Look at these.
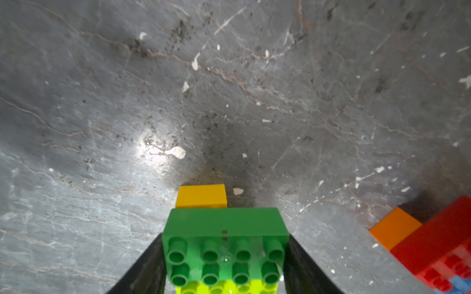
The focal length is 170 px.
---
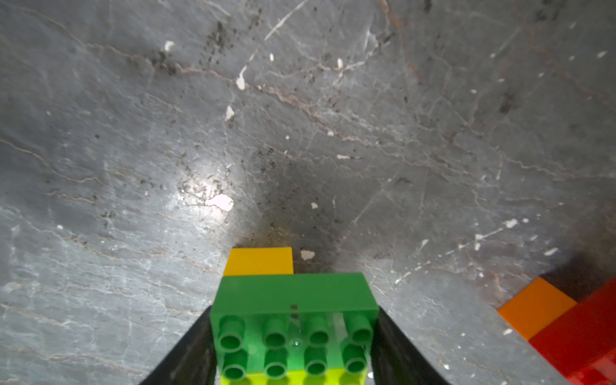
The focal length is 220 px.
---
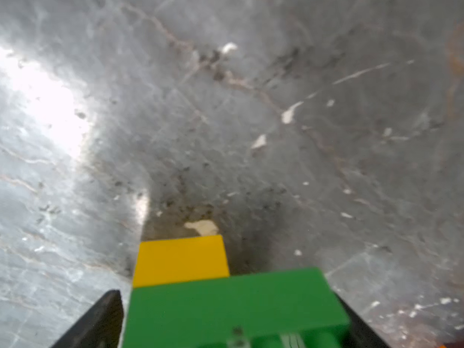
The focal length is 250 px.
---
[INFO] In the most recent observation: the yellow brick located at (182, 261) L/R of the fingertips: Left.
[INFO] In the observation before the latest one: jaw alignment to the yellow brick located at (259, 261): 0.8 inches left and 0.6 inches up.
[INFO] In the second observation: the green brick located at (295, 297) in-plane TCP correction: 0.1 inches left and 0.3 inches up.
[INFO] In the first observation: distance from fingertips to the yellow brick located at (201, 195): 1.3 inches.
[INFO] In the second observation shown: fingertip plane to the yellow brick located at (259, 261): 0.6 inches.
